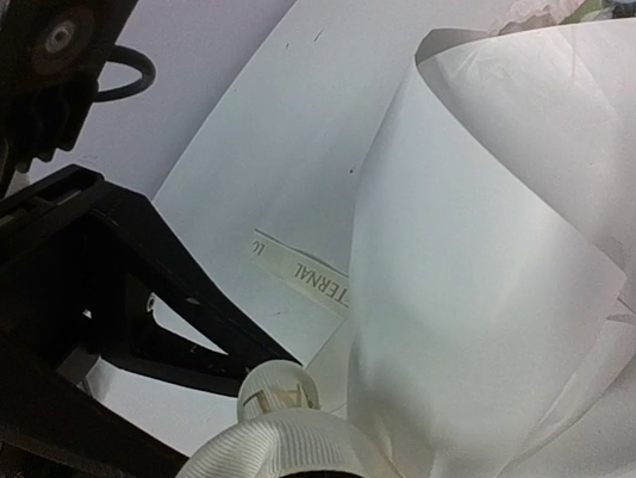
Prompt: Guess how far the spot at pixel (278, 337) is from the lens.
A: 55.3 cm
B: 27.1 cm
Response: B

Prompt: Guess how far the spot at pixel (182, 401) is from the lens.
A: 30.1 cm
B: 18.3 cm
C: 11.2 cm
Response: A

Prompt: Guess how far the spot at pixel (591, 393) is from the lens.
A: 18.4 cm
B: 10.2 cm
Response: B

Prompt: Guess how far the spot at pixel (285, 376) is from the lens.
A: 17.6 cm
B: 33.7 cm
C: 64.4 cm
D: 9.2 cm
Response: D

Prompt: Guess how far the spot at pixel (517, 248) is from the lens.
A: 12.2 cm
B: 6.8 cm
Response: B

Prompt: Guess how far the spot at pixel (259, 448) is from the lens.
A: 1.2 cm
B: 3.8 cm
C: 6.8 cm
D: 2.1 cm
Response: C

